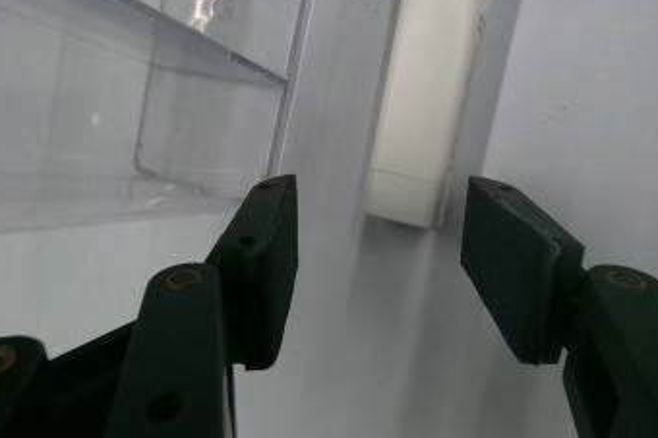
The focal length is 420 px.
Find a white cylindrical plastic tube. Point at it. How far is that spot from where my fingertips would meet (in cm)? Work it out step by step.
Where the fingertips would meet: at (390, 233), depth ≈ 11.4 cm
White cylindrical plastic tube: at (428, 97), depth ≈ 10.3 cm
Ahead = object depth - fingertip depth = 10.3 - 11.4 = -1.1 cm
Right of the fingertips ≈ 0.9 cm
Down from the fingertips ≈ -3.4 cm
Distance = √(ahead² + right² + down²) = √((-1.1)² + 0.9² + (-3.4)²) = 3.7 cm
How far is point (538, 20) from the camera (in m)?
0.113
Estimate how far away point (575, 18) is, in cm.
11.0
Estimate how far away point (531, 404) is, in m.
0.116
